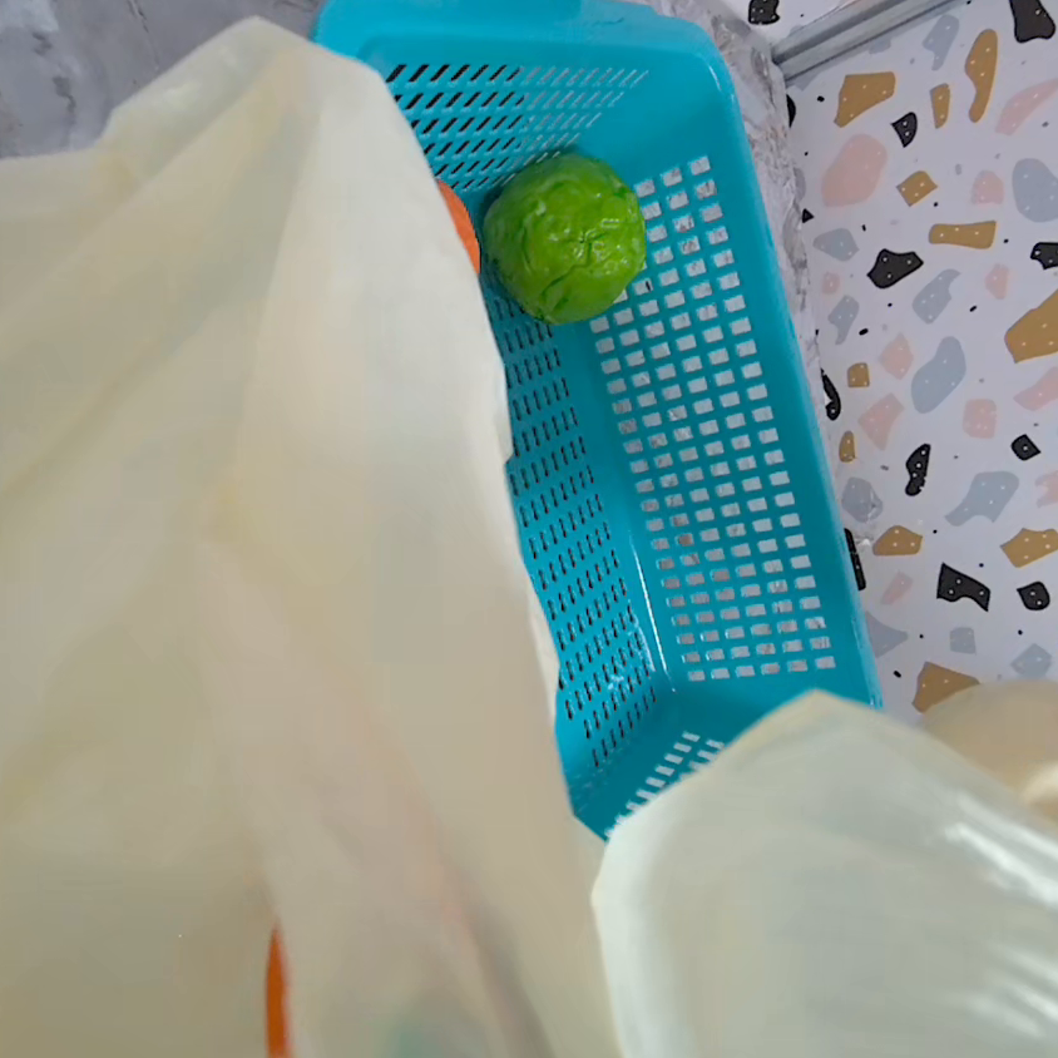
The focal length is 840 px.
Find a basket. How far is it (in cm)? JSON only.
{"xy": [688, 565], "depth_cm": 45.8}
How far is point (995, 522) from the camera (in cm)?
71.0
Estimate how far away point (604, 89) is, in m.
0.361
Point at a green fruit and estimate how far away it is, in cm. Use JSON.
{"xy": [563, 221], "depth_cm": 37.2}
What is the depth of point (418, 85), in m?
0.265
